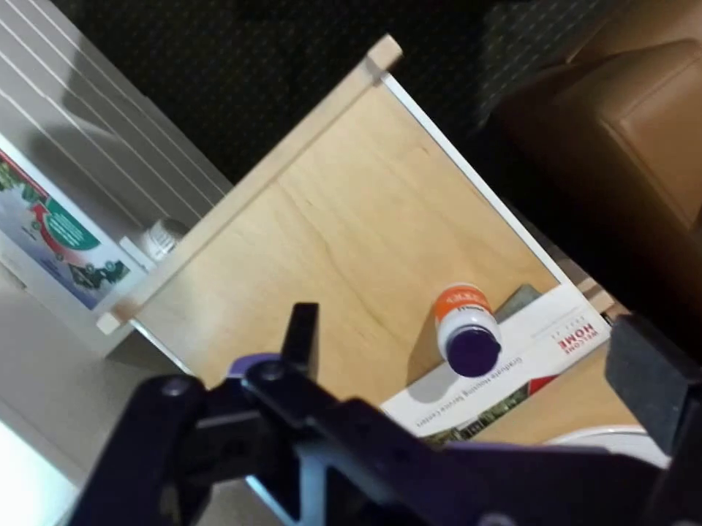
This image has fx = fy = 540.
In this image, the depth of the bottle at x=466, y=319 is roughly 43.0 cm.
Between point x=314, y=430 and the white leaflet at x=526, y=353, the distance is 45.7 cm.
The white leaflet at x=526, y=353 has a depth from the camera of 51.0 cm.
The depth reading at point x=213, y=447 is 11.2 cm.
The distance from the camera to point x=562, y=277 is 48.8 cm.
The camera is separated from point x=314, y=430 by 9.1 cm.
